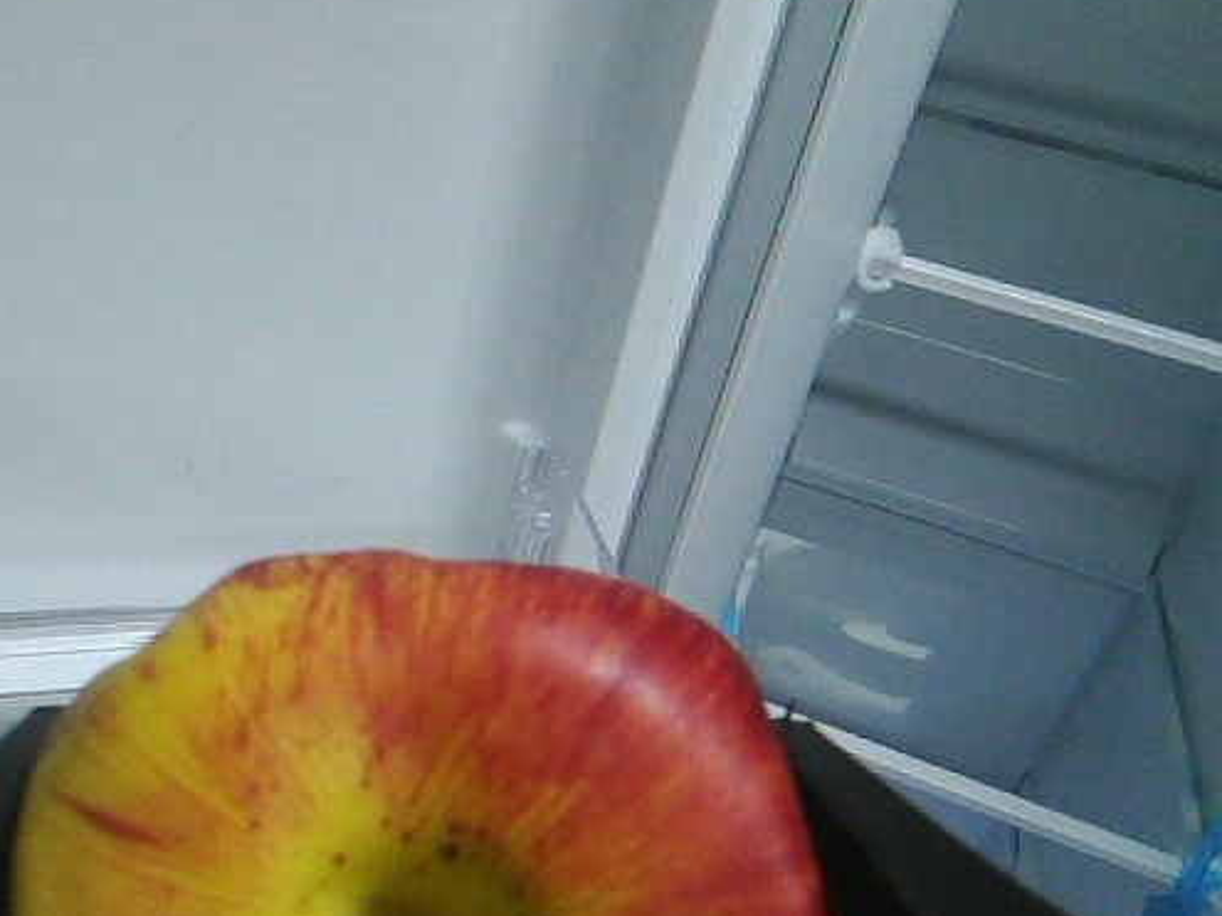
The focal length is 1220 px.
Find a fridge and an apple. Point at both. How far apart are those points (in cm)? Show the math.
Fridge: pixel (768, 282), depth ≈ 39.7 cm
Apple: pixel (413, 843), depth ≈ 9.1 cm
Gap in the image plane ≈ 14.5 cm
Depth gap = 39.7 - 9.1 = 30.6 cm
Total distance = √(gap in the image plane² + depth gap²) = √(14.5² + 30.6²) = 33.9 cm
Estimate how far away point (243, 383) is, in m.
0.411
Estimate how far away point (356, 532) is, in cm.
46.2
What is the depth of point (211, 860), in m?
0.086
